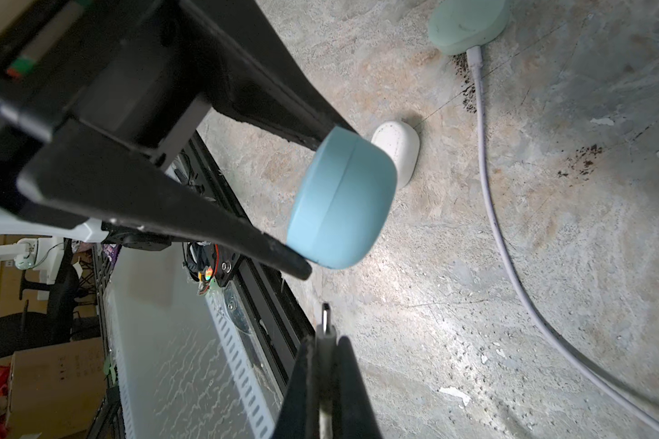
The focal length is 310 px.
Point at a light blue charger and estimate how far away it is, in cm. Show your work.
Position in the image: (344, 198)
Edges: (316, 262), (369, 142)
Apparent span = sqrt((369 - 316)**2 + (262 - 142)**2) = 131 px
Physical span ~ 3.8 cm
Distance from the camera = focal length * physical span / apparent span = 310 * 3.8 / 131 = 9.0 cm
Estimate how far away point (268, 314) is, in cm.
36.9
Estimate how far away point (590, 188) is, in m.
0.198
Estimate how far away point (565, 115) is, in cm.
21.2
